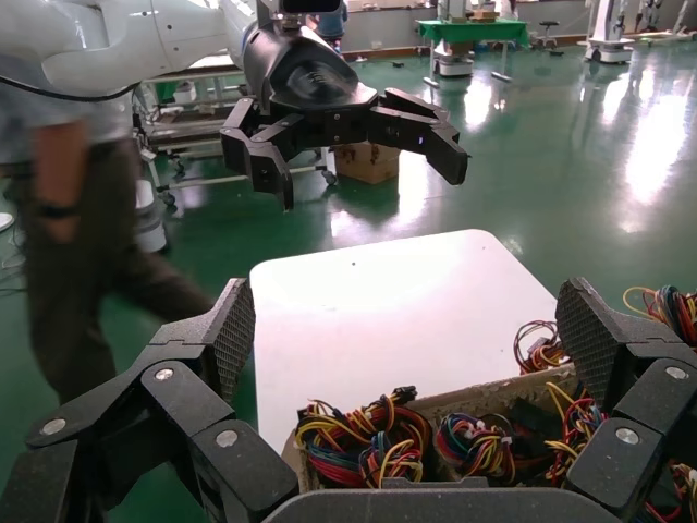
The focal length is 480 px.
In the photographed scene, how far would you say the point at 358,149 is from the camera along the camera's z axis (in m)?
3.07

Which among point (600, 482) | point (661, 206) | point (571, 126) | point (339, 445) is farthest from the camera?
point (571, 126)

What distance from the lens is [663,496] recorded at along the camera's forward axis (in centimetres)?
29.2

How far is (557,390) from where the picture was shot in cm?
31.3

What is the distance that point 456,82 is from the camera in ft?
16.43

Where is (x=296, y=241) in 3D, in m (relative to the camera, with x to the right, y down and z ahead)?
(-0.268, -0.105, 2.518)

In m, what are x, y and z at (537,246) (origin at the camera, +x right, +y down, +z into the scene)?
(0.929, -0.072, 2.287)

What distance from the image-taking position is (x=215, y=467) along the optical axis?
7.6 cm

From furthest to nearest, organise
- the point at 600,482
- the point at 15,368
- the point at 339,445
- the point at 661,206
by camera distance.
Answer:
the point at 661,206 > the point at 15,368 > the point at 339,445 > the point at 600,482

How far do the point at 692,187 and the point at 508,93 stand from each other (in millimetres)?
2319

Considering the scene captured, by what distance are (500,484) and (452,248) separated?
0.75 m

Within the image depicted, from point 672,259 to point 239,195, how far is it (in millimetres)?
2416

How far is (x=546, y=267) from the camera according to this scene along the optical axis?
7.029ft

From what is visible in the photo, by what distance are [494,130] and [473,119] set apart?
0.32m

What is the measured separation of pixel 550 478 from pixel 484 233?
2.794 ft

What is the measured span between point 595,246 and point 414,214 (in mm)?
953

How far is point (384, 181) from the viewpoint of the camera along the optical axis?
3098 mm

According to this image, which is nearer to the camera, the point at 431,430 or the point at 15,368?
the point at 431,430

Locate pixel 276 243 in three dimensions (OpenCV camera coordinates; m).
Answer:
(-0.374, -0.093, 2.502)

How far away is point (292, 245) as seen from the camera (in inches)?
97.53

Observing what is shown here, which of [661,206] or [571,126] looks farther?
[571,126]

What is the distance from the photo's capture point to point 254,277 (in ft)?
3.37
